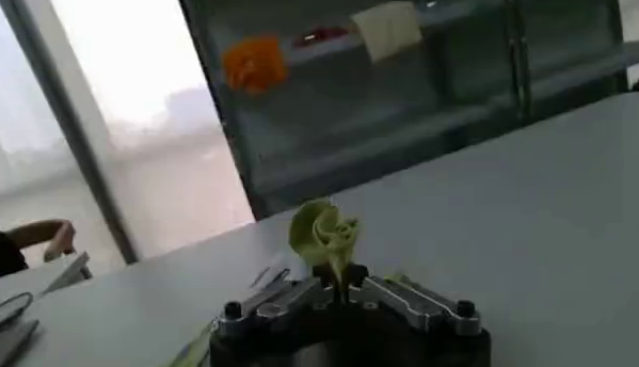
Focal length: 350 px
Operator: Is the point at (371, 214) more than 79 cm from where the picture was taken? Yes or no?
Robot: no
Operator: Give the depth of the point at (67, 106) relative to the camera. Use cm. Roughly is fine. Tell me briefly.
Robot: Somewhere near 153 cm.
Operator: Roughly how far is the point at (527, 158) from the point at (409, 140) in the actual scene? Use cm. Roughly is fine. Tell me briefly.
Robot: Estimated: 66 cm.
Operator: 30 cm: is the point at (367, 197) farther than that from the camera? Yes or no?
Robot: yes
Operator: Give me the range from the camera to the point at (409, 140). Use cm. Roughly is fine. Tell me briefly.
Robot: Close to 120 cm.
